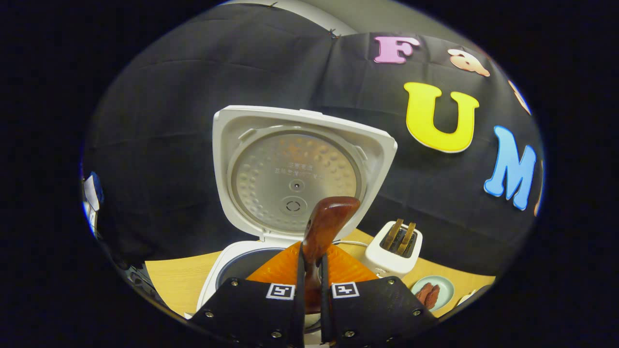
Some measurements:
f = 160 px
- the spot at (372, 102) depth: 65.7 centimeters
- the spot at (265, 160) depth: 20.8 centimeters
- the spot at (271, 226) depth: 28.2 centimeters
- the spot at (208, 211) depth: 68.0 centimeters
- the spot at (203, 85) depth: 43.8 centimeters
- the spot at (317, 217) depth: 8.8 centimeters
